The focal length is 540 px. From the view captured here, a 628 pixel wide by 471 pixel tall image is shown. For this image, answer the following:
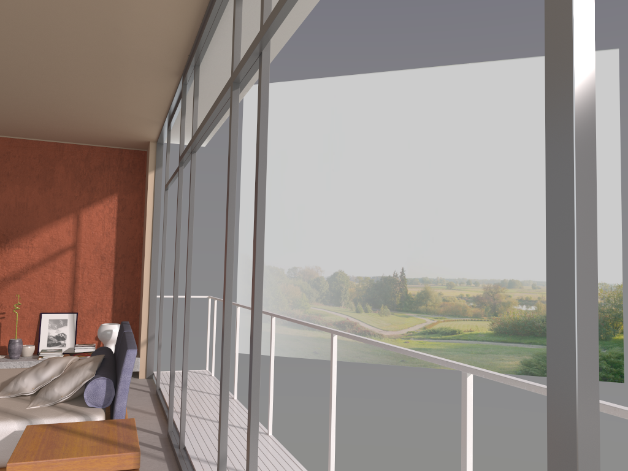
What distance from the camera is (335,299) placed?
23895mm

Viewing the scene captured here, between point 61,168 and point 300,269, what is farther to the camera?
point 300,269

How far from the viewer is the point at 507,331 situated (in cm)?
2151

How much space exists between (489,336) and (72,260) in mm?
17978

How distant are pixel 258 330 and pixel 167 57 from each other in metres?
3.02

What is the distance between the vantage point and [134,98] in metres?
5.52

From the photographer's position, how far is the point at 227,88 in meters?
2.84

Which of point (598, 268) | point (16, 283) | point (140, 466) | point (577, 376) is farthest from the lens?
point (598, 268)

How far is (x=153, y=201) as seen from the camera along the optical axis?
7316 millimetres

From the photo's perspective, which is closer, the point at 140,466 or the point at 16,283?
the point at 140,466

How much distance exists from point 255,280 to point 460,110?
72.6ft

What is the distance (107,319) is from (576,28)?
7.72 m

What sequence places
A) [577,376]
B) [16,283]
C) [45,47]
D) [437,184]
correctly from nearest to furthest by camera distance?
[577,376]
[45,47]
[16,283]
[437,184]

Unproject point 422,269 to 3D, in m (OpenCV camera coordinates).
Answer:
(4.56, 1.43, 22.77)

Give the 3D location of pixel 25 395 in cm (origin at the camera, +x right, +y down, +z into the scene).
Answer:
(-192, 107, 362)

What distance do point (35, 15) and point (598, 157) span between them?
21.5m

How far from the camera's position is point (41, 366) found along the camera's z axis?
380 centimetres

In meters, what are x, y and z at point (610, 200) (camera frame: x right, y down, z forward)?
(11.27, -1.32, 20.67)

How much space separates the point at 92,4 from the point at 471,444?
136 inches

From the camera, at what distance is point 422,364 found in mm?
22473

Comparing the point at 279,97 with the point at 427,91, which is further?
the point at 279,97

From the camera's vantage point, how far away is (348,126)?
24.3 m

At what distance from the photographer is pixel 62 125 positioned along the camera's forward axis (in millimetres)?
6635
